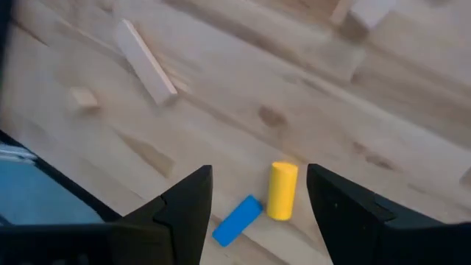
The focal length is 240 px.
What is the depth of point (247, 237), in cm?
31.4
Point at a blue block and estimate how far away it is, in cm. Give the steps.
Pixel: (249, 209)
Edges: (230, 214), (244, 228)
Size in the image = √((244 − 230)² + (228 − 214)²) = 20 px
Physical size ≈ 2.4 cm
Depth = focal length × physical size / size in the image = 240 × 2.4 / 20 = 28.8 cm
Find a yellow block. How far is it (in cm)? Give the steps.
Pixel: (282, 190)
Edges: (278, 219), (285, 162)
Size in the image = √((285 − 278)² + (219 − 162)²) = 57 px
Physical size ≈ 6.6 cm
Depth = focal length × physical size / size in the image = 240 × 6.6 / 57 = 27.8 cm
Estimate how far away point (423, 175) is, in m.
0.246
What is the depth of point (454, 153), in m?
0.236
